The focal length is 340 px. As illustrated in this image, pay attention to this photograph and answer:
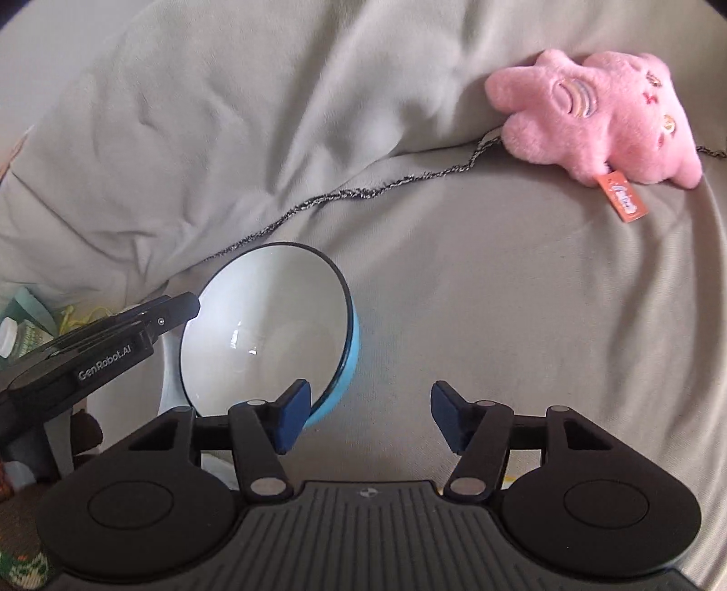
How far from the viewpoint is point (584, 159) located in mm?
237

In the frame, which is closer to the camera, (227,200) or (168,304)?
(168,304)

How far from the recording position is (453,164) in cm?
31.0

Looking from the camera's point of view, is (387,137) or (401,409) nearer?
(401,409)

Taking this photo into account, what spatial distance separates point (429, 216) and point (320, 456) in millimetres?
219

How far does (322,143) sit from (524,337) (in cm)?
25.1

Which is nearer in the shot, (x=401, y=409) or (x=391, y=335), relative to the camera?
(x=401, y=409)

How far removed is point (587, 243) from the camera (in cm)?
23.6

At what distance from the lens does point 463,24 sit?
0.21 metres

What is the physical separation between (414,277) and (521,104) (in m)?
0.19

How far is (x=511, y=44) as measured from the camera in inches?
9.01

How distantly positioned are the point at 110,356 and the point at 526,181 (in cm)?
34.0

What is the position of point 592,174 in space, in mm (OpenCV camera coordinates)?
(204, -122, 243)

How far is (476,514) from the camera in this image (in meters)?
0.05

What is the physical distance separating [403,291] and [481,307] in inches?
2.48

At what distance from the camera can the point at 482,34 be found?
221mm

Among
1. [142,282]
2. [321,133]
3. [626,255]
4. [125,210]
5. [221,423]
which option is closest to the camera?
[221,423]

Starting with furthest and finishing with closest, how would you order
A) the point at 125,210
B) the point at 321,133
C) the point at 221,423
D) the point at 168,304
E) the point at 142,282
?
the point at 142,282, the point at 125,210, the point at 321,133, the point at 168,304, the point at 221,423

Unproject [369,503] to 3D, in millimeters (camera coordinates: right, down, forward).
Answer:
(0, 34, 53)

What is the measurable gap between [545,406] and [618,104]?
264mm

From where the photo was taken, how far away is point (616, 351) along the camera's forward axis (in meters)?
0.20

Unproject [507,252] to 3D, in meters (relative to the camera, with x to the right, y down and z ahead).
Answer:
(0.112, -0.045, 0.256)

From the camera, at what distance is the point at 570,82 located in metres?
0.21
